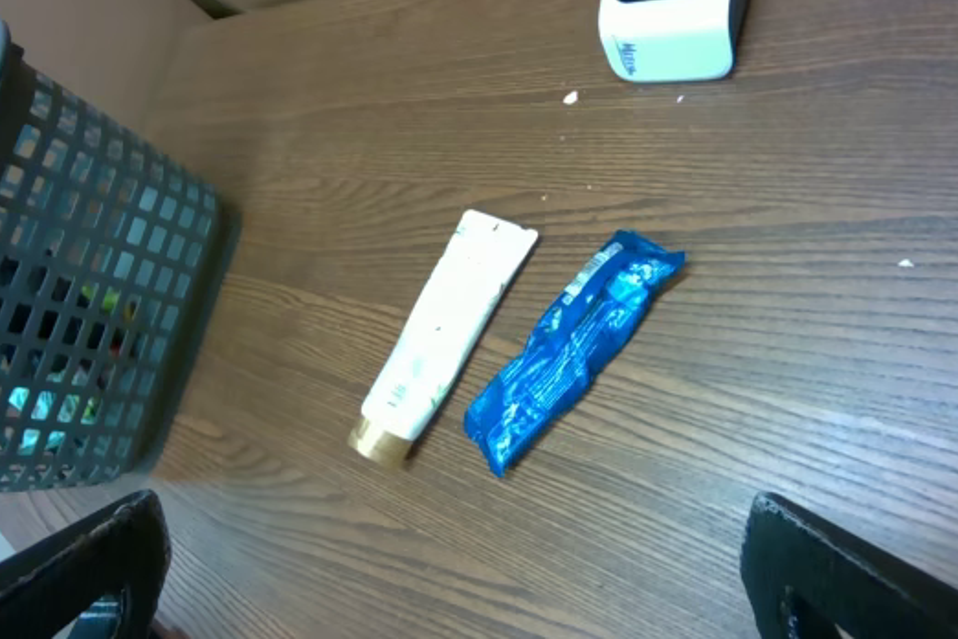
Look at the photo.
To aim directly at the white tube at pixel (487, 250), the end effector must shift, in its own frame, down.
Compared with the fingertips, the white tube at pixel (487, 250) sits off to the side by 0.026 m to the right.
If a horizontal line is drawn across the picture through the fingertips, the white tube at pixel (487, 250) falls above it.
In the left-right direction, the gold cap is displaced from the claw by 0.056 m to the left.
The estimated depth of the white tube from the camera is 0.475 m.
